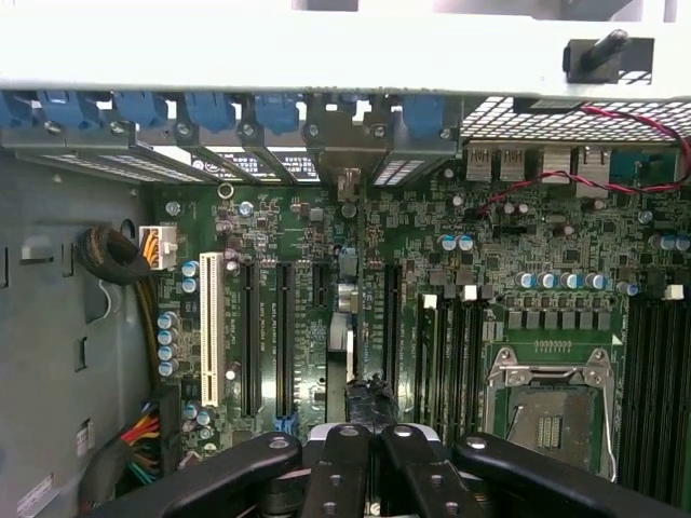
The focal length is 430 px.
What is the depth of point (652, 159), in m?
0.233
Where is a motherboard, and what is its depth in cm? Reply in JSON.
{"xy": [488, 313], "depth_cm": 24.6}
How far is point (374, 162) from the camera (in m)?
0.153
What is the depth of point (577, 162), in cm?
21.2
